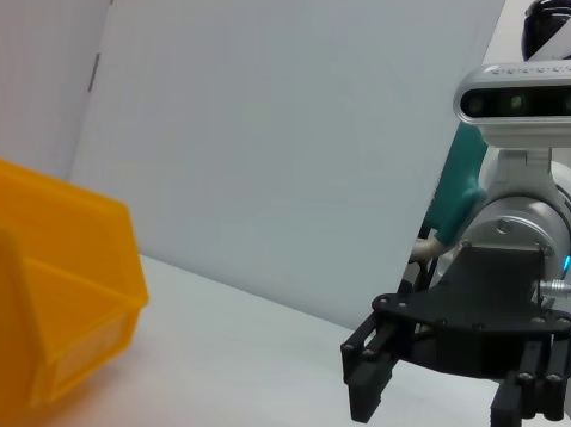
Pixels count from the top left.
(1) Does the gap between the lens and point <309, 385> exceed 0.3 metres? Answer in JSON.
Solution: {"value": true}
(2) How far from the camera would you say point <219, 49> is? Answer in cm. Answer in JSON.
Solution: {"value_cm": 79.6}
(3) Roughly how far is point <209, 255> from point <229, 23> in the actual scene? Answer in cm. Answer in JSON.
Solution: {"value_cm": 25.7}
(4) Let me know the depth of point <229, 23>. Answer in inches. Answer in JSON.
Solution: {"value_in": 31.1}
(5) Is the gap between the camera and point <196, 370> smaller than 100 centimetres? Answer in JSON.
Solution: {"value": true}
